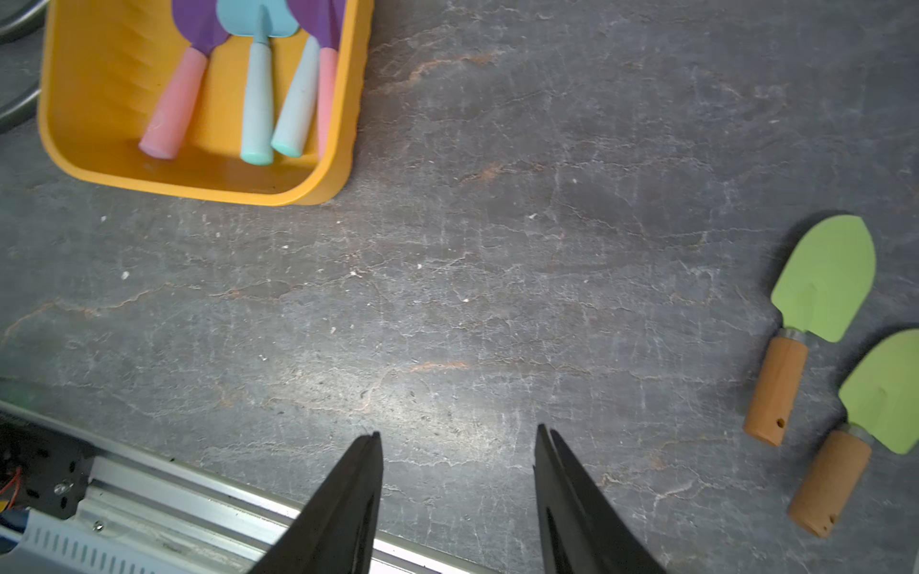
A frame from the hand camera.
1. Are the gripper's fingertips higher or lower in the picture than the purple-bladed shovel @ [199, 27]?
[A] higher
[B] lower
B
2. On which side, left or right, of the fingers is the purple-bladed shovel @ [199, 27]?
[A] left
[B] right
A
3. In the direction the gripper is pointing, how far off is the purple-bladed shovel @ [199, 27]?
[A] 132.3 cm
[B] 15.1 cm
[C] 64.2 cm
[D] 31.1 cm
D
